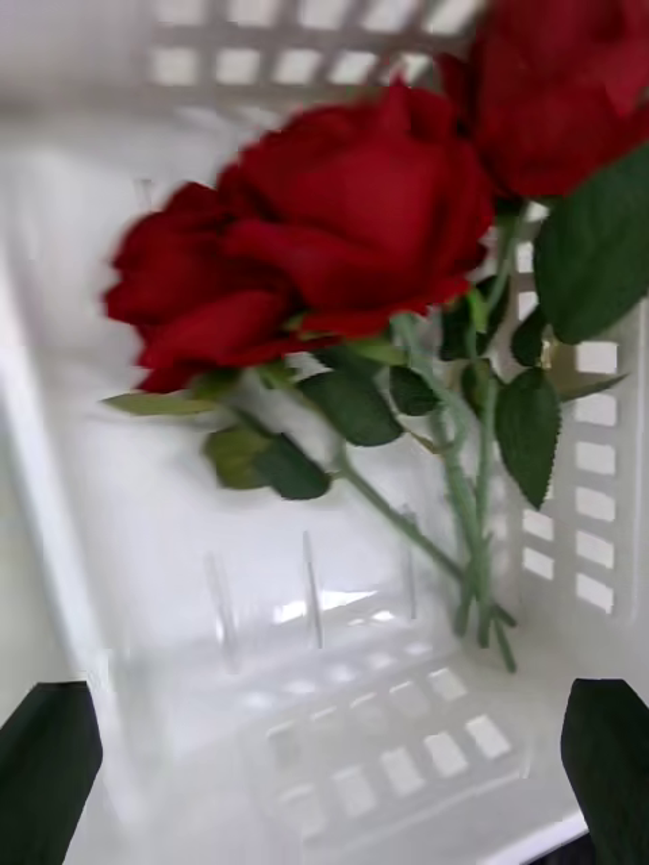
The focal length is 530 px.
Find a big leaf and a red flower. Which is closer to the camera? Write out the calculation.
Big leaf: at (527, 419), depth ~ 22.1 cm
Red flower: at (361, 218), depth ~ 18.4 cm
Comparison: 18.4 < 22.1
Closer: red flower
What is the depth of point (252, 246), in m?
0.181
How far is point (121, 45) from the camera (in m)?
0.183
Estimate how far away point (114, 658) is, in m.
0.254
